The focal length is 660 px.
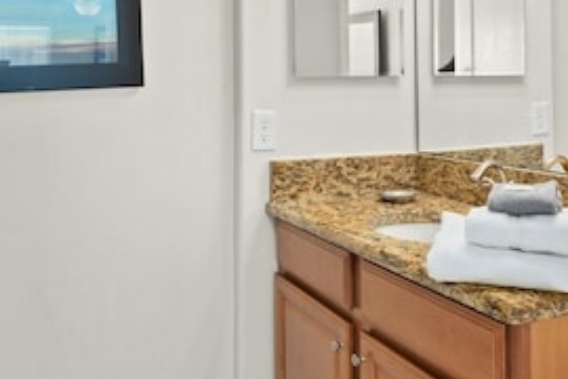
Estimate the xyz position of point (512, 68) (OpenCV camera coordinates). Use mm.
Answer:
(697, -370, 1957)

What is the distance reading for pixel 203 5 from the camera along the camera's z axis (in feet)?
6.71

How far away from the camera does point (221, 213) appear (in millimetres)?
2163

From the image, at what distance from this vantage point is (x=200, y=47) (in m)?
2.06

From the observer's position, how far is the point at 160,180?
2.07 metres

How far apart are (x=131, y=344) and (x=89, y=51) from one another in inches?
35.1

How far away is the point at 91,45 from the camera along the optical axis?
192 cm

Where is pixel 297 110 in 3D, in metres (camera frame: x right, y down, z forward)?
(0.05, -0.26, 2.15)

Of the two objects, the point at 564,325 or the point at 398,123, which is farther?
the point at 398,123

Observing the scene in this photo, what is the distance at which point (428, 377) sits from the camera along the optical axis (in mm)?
1408

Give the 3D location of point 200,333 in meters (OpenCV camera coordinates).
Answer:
(-0.26, 0.44, 2.19)

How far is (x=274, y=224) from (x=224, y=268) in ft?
0.71

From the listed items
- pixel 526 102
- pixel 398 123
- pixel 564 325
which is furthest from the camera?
pixel 398 123

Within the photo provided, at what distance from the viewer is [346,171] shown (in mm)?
2210

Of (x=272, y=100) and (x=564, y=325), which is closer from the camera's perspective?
(x=564, y=325)

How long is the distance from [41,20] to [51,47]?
0.27 ft

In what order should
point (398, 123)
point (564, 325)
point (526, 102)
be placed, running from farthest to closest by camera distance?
point (398, 123) > point (526, 102) > point (564, 325)

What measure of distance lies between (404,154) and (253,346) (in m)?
0.81

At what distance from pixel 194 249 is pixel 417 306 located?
0.91 meters

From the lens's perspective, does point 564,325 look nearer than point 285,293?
Yes

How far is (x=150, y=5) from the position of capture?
198 cm

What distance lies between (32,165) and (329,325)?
95 centimetres

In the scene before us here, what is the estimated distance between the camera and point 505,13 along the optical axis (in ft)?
6.48
